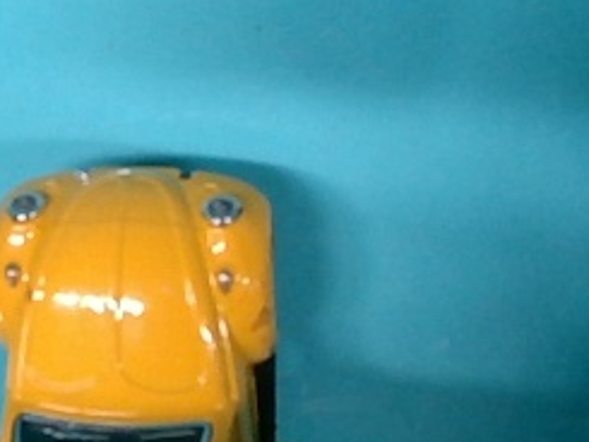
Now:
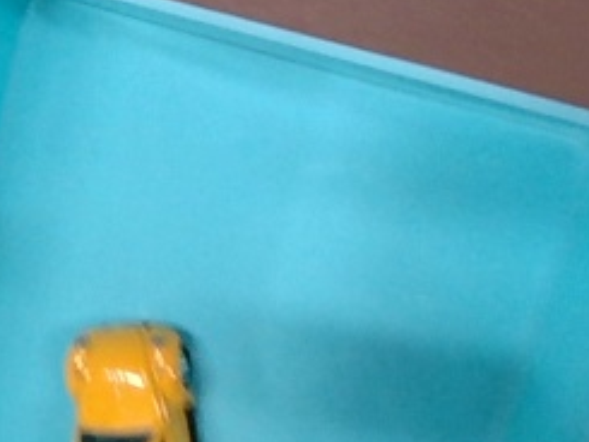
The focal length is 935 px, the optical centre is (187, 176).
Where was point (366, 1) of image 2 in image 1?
out of view
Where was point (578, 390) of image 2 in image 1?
out of view
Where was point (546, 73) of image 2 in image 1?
out of view
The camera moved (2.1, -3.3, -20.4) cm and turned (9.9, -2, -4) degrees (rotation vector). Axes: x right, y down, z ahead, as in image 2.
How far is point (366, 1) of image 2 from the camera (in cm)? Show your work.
In image 1: out of view, so can't triangulate
Estimated depth ~ 34.1 cm
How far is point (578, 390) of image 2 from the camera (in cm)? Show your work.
In image 1: out of view, so can't triangulate
Estimated depth ~ 27.6 cm
